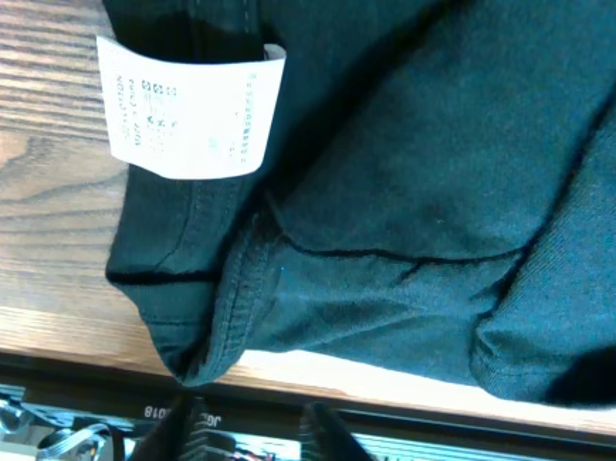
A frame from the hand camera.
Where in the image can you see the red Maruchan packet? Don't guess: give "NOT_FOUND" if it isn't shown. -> NOT_FOUND
